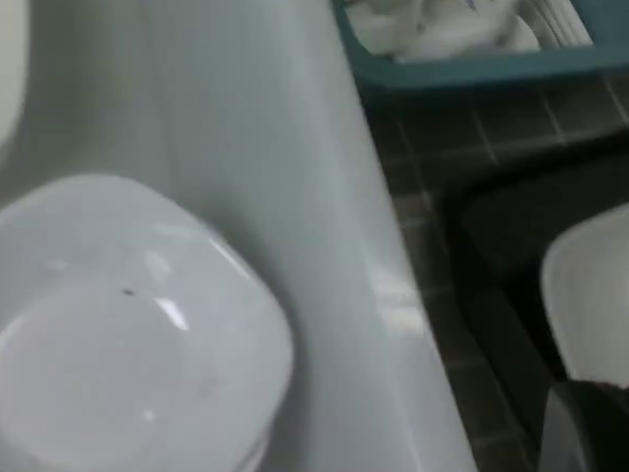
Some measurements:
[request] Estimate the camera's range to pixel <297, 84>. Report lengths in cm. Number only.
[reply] 34.8
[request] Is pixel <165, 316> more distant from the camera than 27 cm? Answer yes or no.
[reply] Yes
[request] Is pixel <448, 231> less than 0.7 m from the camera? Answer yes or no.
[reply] Yes
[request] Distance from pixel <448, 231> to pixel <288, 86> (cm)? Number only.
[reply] 17.4
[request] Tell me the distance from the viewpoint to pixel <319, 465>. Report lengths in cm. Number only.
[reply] 35.1
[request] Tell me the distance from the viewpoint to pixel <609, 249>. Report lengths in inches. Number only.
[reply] 20.5
